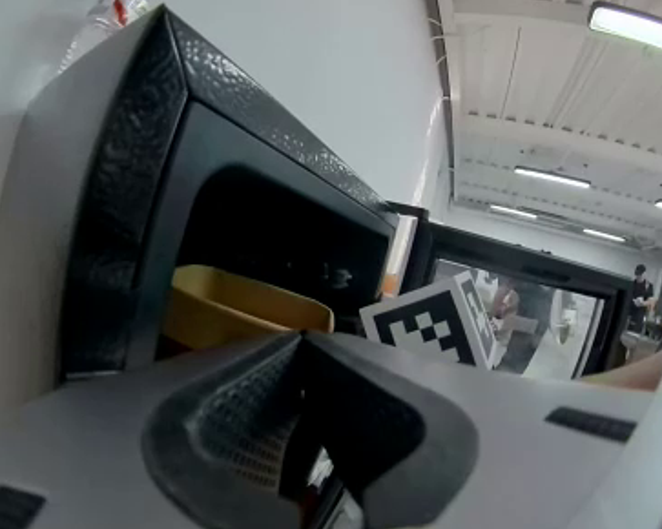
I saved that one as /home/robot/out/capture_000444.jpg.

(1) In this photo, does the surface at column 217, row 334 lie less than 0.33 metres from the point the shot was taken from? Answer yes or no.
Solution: yes
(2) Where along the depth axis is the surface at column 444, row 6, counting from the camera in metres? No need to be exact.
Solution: about 1.3 metres
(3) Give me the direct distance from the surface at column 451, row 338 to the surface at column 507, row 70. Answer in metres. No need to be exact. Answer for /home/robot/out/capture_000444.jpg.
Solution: about 3.1 metres
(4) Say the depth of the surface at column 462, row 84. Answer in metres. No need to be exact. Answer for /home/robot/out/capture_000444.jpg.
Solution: about 2.5 metres
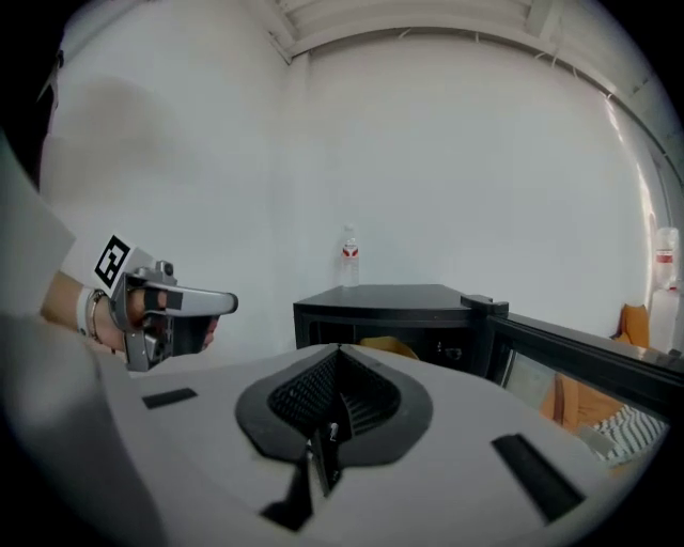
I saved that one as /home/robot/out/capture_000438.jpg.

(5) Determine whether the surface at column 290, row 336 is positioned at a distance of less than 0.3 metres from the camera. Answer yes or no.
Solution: no
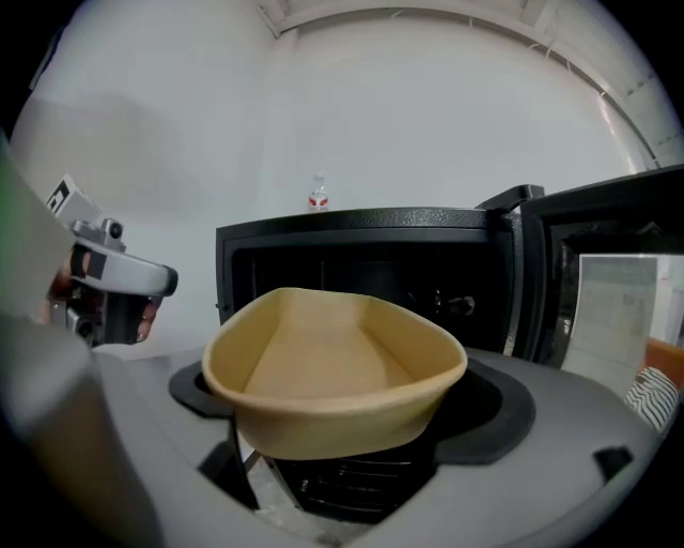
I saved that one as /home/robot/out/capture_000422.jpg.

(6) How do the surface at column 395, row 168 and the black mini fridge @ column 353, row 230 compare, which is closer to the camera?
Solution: the black mini fridge @ column 353, row 230
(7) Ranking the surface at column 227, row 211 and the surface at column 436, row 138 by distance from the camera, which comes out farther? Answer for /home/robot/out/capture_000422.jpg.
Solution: the surface at column 227, row 211
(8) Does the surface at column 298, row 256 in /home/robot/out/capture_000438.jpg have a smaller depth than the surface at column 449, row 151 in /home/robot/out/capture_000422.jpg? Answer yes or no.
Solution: no
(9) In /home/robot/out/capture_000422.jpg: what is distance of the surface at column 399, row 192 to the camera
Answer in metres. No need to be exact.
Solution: about 0.5 metres
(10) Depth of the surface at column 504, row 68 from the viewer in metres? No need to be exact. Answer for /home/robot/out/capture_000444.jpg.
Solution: about 2.0 metres
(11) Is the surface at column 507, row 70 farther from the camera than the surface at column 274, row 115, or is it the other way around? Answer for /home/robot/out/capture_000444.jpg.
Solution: the surface at column 507, row 70
